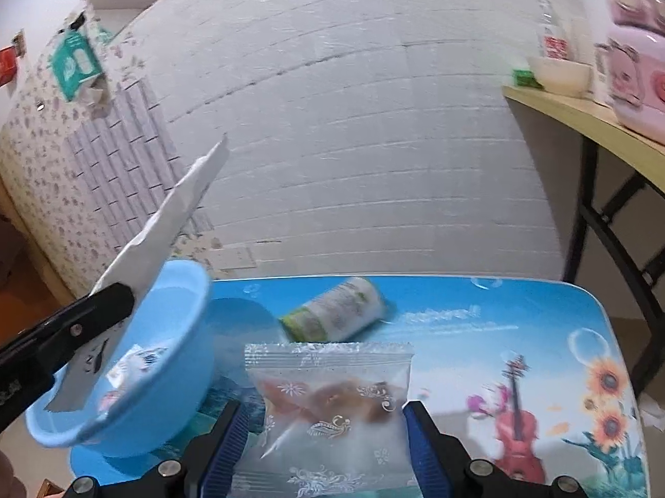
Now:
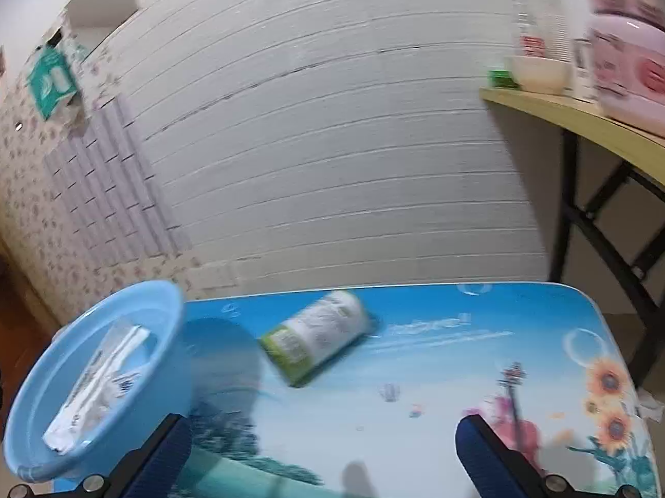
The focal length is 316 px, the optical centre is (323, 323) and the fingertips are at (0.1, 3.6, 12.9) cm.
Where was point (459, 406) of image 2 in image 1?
[464, 392]
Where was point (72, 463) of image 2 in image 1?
[94, 431]
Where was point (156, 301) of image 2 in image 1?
[182, 280]
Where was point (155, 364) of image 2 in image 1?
[182, 340]
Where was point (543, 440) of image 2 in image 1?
[541, 431]
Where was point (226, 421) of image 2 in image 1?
[244, 396]
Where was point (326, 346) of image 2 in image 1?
[343, 329]
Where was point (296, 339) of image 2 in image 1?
[316, 320]
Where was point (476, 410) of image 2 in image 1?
[478, 397]
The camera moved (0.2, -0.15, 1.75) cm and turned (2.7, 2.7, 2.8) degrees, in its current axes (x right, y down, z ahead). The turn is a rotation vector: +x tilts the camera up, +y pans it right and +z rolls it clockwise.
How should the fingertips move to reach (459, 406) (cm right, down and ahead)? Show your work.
In image 1: (464, 392)
Lens distortion: too large to triangulate
Estimated depth ≈ 21.9 cm
Right of the camera ≈ 10.4 cm
Down from the camera ≈ 6.4 cm
Offset = (right, down, depth) − fingertips = (10.4, 6.4, 21.9) − (0.1, 3.6, 12.9) = (10.3, 2.8, 9.0) cm
If I closed now, would that point be between the fingertips? no
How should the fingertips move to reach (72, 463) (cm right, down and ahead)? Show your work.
In image 1: (94, 431)
Lens distortion: too large to triangulate
Estimated depth ≈ 14.3 cm
Right of the camera ≈ -16.6 cm
Down from the camera ≈ 9.3 cm
Offset = (right, down, depth) − fingertips = (-16.6, 9.3, 14.3) − (0.1, 3.6, 12.9) = (-16.7, 5.7, 1.4) cm
If I closed now, would that point be between the fingertips? no
